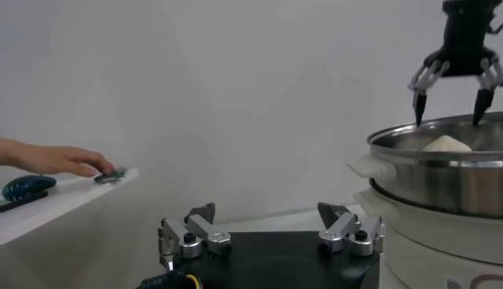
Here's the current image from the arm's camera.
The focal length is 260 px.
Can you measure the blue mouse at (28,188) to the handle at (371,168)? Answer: 62.8 cm
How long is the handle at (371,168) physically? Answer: 7.0 cm
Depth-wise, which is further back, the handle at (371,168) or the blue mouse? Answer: the blue mouse
